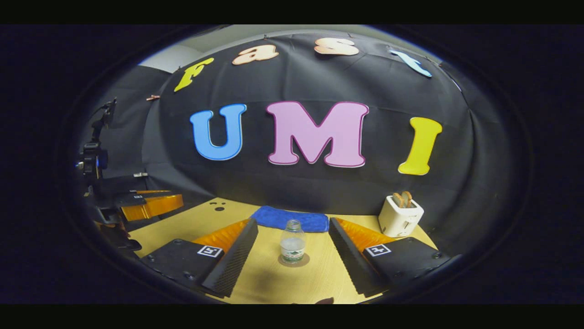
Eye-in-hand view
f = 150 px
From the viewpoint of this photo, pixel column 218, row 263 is 0.066m away.
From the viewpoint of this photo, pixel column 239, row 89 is 0.564m away.
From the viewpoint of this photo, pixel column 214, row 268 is 0.060m away.
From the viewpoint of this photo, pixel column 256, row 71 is 0.526m away.
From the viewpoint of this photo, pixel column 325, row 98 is 0.510m away.
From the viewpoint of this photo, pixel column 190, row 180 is 0.747m away.
